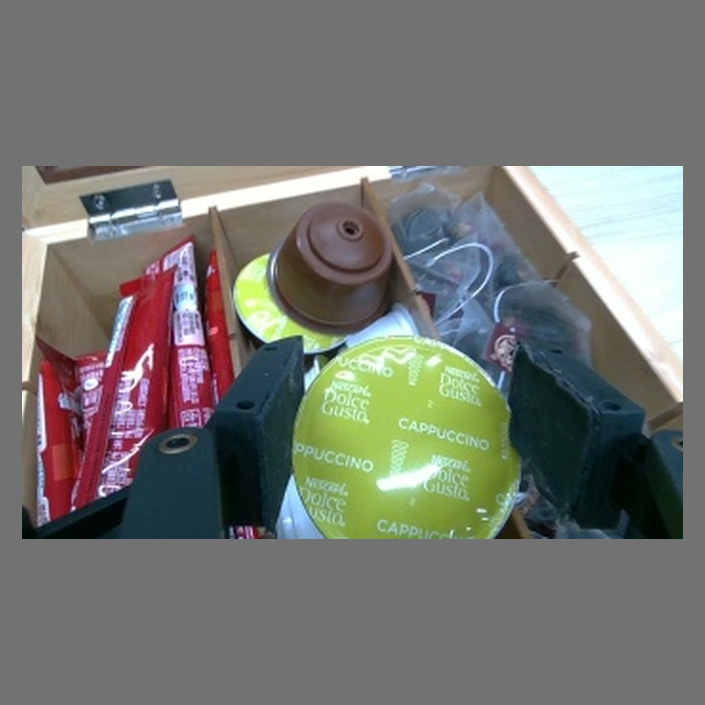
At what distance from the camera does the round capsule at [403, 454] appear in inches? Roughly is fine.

3

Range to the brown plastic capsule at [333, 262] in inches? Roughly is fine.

6

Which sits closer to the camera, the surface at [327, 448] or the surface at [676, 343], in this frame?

surface at [327, 448]

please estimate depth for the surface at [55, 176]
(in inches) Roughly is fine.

7

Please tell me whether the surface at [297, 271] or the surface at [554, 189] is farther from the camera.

surface at [554, 189]

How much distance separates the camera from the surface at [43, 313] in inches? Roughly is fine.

6

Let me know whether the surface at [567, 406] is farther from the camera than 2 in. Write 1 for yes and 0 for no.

1

